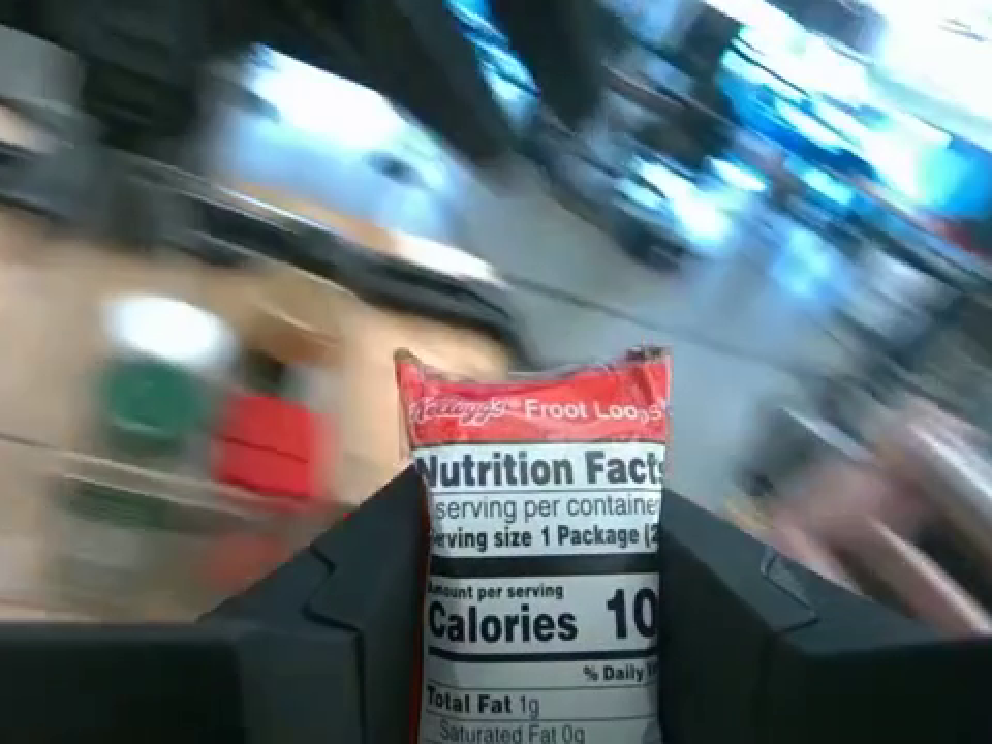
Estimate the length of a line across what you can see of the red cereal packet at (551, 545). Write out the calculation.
True size ≈ 2.9 cm
Edge pixels: (428, 545), (658, 545)
Apparent size = 658 − 428 = 230 px
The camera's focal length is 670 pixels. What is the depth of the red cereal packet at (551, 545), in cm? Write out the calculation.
Distance = focal length × true size ÷ apparent size = 670 × 2.9 ÷ 230 = 8.4 cm
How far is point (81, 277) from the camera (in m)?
0.466
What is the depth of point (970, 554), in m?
0.217
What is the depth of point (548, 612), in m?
0.083
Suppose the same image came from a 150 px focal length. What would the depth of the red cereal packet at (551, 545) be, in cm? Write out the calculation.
Distance = focal length × true size ÷ apparent size = 150 × 2.9 ÷ 230 = 1.9 cm
